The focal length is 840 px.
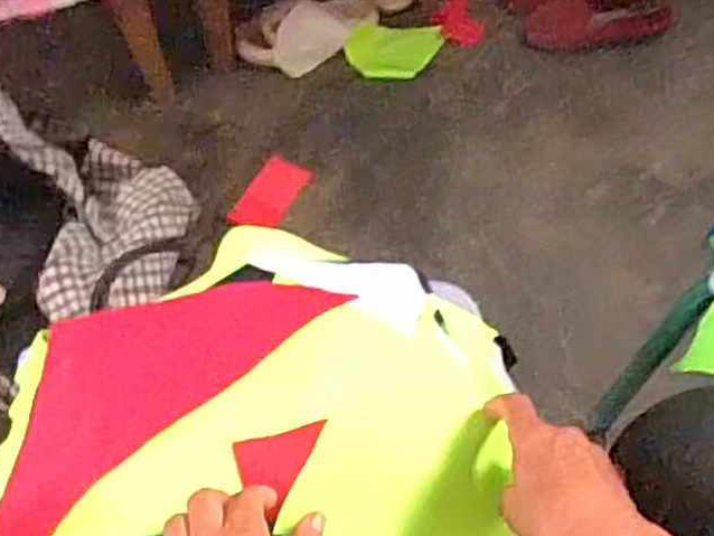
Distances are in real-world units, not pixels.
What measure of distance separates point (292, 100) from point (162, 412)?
76.0cm

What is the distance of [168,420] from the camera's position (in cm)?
58.4

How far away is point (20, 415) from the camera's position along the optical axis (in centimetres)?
63.2

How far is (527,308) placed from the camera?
1.04 meters

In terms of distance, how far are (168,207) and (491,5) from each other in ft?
2.19

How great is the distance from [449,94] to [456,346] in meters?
0.71

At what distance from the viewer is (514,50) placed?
1.34 m

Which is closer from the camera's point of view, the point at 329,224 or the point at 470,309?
the point at 470,309

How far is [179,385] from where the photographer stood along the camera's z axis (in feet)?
1.96

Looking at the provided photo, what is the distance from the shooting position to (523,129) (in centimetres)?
124.5

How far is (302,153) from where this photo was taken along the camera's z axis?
119.6 cm

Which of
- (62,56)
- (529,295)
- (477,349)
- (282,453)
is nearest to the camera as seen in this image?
(282,453)

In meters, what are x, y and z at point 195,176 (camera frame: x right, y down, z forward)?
(-0.225, -0.128, 1.169)

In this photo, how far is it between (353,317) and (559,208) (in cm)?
61.2

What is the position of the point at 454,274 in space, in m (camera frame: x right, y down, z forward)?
(0.126, 0.009, 1.076)

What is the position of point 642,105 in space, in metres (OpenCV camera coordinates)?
(0.432, -0.245, 1.262)

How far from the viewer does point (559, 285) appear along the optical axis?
3.472 feet

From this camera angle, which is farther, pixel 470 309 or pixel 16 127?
pixel 16 127

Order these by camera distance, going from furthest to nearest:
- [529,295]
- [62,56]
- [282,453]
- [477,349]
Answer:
1. [62,56]
2. [529,295]
3. [477,349]
4. [282,453]

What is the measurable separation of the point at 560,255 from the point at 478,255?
10.6cm

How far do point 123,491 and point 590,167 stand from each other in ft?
2.81

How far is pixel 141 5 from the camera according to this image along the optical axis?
1206mm

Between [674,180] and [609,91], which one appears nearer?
[674,180]
